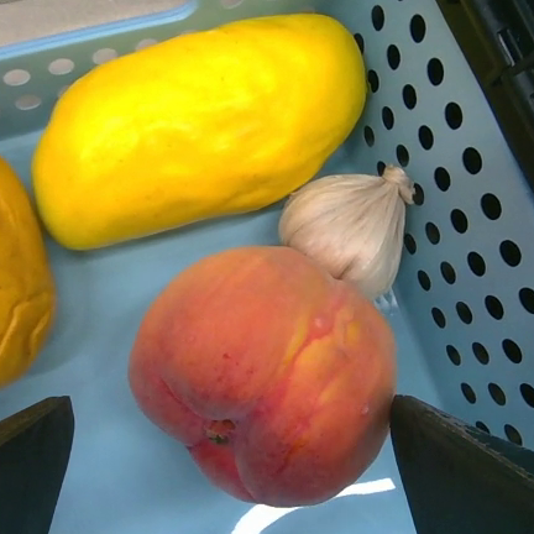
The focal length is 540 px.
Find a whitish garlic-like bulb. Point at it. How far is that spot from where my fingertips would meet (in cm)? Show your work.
Where the fingertips would meet: at (229, 411), depth ~ 14.6 cm
Whitish garlic-like bulb: at (343, 213), depth ~ 17.5 cm
Ahead = object depth - fingertip depth = 17.5 - 14.6 = 2.9 cm
Right of the fingertips ~ 3.6 cm
Down from the fingertips ~ -5.7 cm
Distance = sqrt(ahead**2 + right**2 + down**2) = sqrt(2.9**2 + 3.6**2 + (-5.7)**2) = 7.3 cm
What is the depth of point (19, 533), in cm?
10.7
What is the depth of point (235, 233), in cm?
21.2
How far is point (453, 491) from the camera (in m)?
0.105
